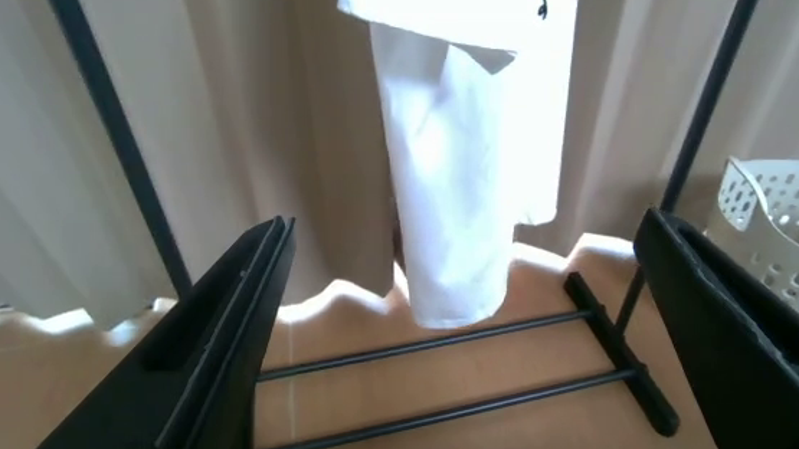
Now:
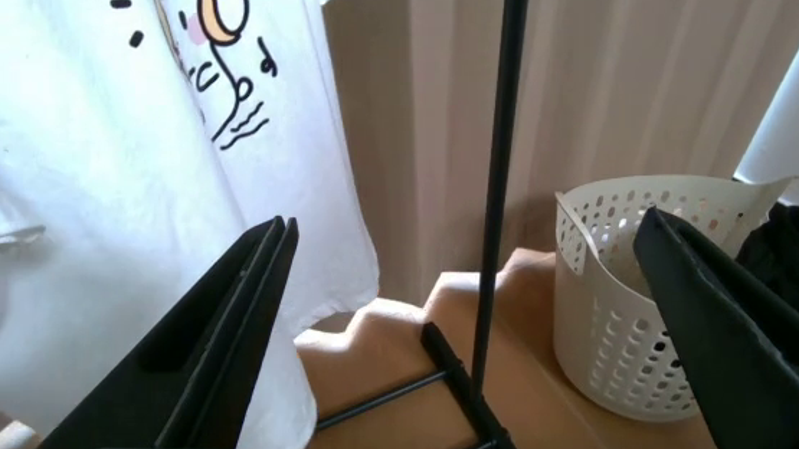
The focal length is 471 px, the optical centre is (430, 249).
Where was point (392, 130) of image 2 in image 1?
[585, 88]
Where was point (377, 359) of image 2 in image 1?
[524, 294]
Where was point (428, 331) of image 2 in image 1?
[572, 279]
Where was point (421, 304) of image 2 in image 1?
[565, 255]
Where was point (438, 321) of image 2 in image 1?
[581, 272]
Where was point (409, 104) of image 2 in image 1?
[607, 66]
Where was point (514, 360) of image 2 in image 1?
[649, 315]
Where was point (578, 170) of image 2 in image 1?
[735, 152]
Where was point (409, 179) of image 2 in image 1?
[588, 134]
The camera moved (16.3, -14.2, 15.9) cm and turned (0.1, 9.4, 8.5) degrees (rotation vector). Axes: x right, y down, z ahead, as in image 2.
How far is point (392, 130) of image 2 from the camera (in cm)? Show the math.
In image 1: (585, 88)
Lens distortion: small
Corrected for the turn = (585, 88) rotated by (-0.1, -9.4, -8.5) degrees = (479, 80)
Shift in x = 479 − 392 = 87 px
Pixels from centre = 479 − 430 = 49 px
Depth = (focal length × move right − pixels from centre × move ahead) ÷ shift = (471 × 16.3 − 49 × 15.9) ÷ 87 = (7677.3 − 779.1) ÷ 87 = 6898.2 ÷ 87 = 79.3 cm
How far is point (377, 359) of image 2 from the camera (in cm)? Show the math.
In image 1: (524, 294)
Lens distortion: small
Corrected for the turn = (524, 294) rotated by (-0.1, -9.4, -8.5) degrees = (451, 285)
Shift in x = 451 − 377 = 74 px
Pixels from centre = 451 − 430 = 21 px
Depth = (focal length × move right − pixels from centre × move ahead) ÷ shift = (471 × 16.3 − 21 × 15.9) ÷ 74 = (7677.3 − 333.9) ÷ 74 = 7343.4 ÷ 74 = 99.2 cm
